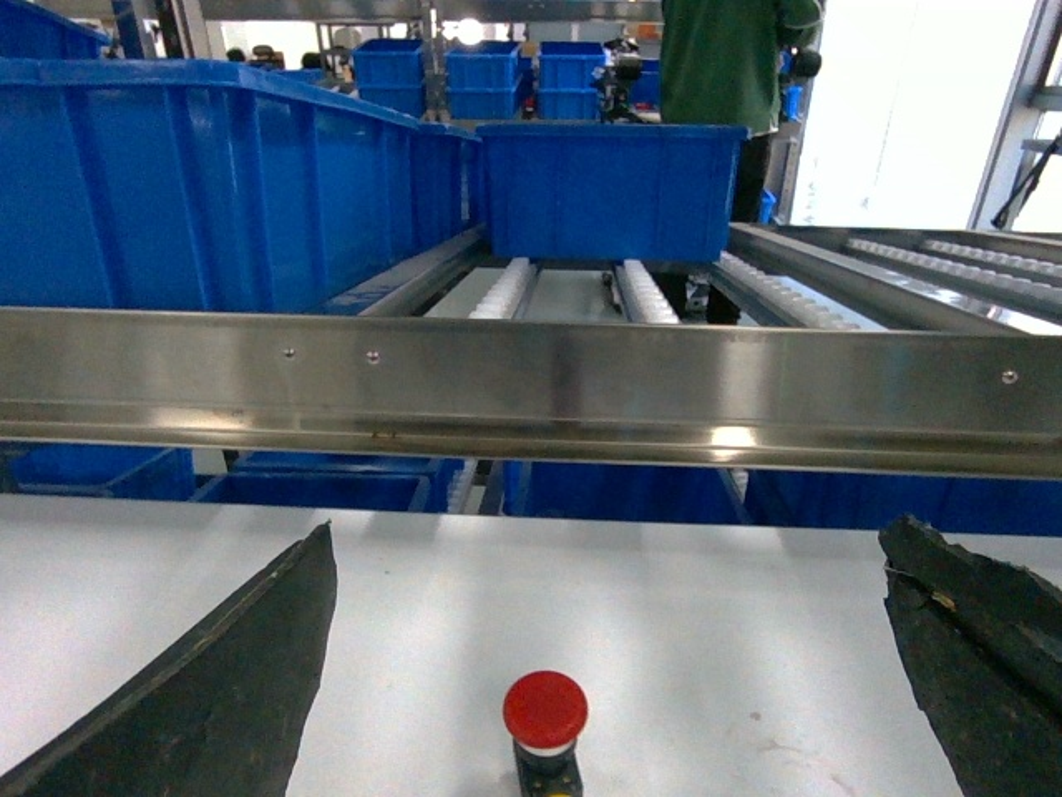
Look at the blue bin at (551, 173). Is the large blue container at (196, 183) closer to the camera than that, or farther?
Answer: closer
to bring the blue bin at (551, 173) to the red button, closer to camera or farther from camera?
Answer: closer
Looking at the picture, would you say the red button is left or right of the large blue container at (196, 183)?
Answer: right
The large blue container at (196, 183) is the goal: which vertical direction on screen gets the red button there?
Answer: up
